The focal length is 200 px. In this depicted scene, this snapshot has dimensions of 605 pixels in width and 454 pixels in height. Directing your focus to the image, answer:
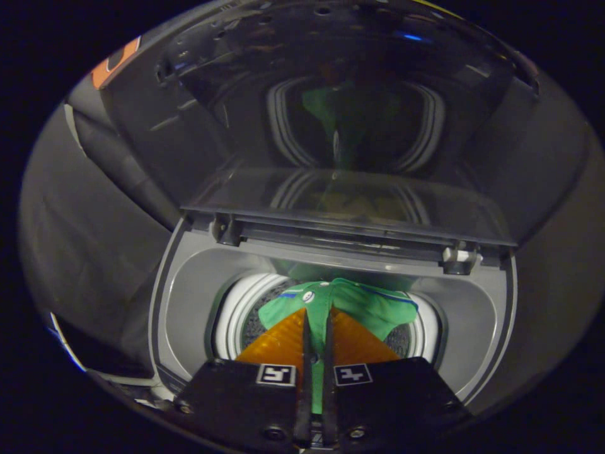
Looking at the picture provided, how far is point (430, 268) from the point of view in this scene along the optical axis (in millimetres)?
124

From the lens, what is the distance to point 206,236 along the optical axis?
192 millimetres

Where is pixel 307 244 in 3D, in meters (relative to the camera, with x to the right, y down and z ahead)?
(0.004, 0.016, 0.159)

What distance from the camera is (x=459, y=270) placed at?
0.11 meters

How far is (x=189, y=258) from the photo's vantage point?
17.9 centimetres

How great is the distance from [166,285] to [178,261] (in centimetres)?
3.4

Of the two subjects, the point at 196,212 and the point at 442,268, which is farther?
the point at 196,212

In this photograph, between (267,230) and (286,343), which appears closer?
(286,343)

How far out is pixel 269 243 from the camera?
167 mm

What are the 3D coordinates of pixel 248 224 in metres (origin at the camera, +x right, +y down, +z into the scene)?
(-0.048, -0.003, 0.177)

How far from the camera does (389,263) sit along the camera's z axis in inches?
5.33

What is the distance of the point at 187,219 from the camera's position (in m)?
0.21

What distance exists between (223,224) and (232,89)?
0.442 ft

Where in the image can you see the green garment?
(353, 303)

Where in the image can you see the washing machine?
(183, 296)

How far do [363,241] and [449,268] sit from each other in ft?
0.24

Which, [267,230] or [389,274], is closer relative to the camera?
[389,274]

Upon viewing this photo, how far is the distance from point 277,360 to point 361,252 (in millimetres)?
104

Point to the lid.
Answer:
(346,127)

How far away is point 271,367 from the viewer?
0.06 m
